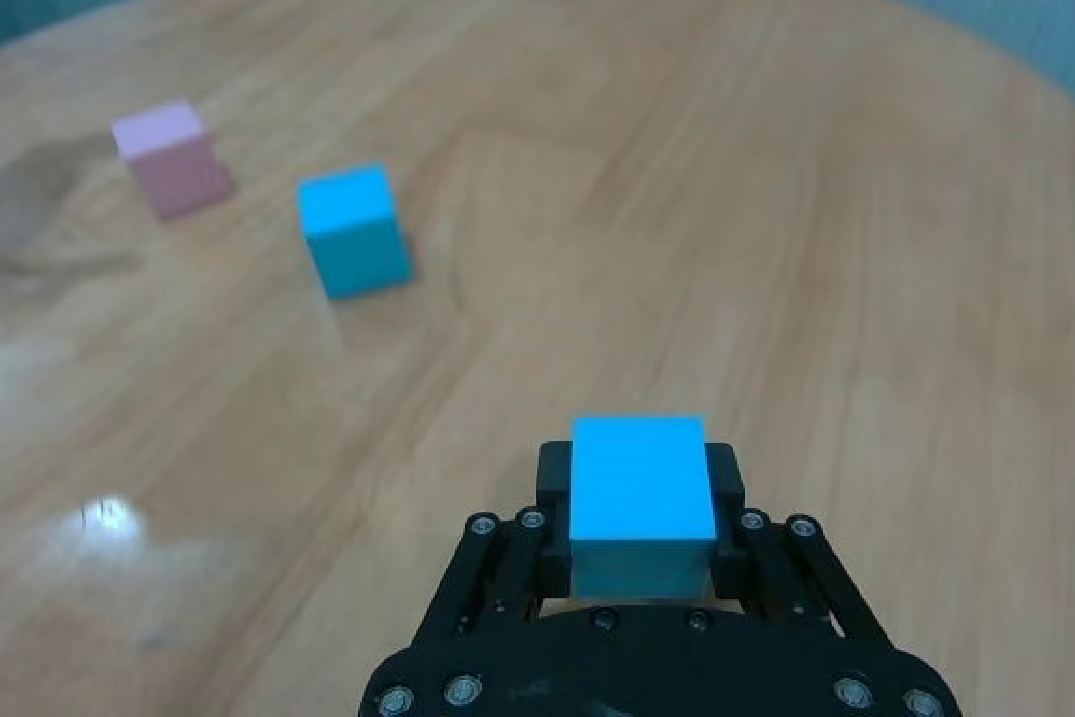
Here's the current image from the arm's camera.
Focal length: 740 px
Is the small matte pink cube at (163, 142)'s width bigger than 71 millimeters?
No.

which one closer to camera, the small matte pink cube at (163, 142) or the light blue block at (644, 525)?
The light blue block.

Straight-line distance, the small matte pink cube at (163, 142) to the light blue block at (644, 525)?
0.240 meters.

